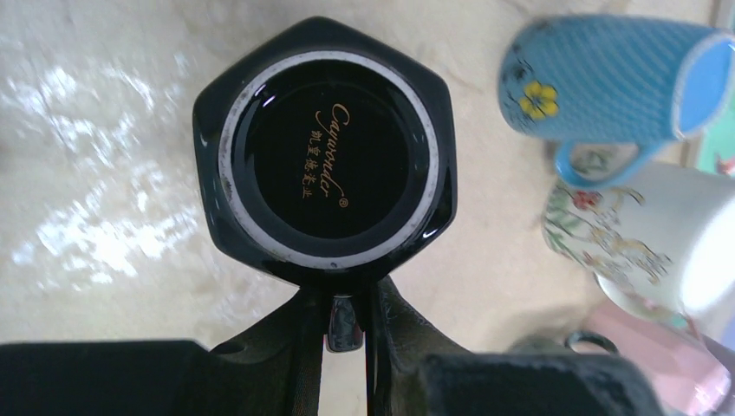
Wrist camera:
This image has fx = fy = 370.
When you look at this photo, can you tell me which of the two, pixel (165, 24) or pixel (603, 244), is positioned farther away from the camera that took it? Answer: pixel (603, 244)
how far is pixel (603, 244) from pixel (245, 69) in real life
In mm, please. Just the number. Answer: 291
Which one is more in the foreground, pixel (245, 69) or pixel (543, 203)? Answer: pixel (245, 69)
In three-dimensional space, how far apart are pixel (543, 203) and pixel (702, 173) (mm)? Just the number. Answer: 106
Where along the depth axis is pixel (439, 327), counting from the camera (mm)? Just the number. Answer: 318
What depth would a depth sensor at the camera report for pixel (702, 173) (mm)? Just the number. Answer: 258
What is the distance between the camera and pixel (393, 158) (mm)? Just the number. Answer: 81
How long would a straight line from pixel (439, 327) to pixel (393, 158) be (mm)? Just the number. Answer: 266
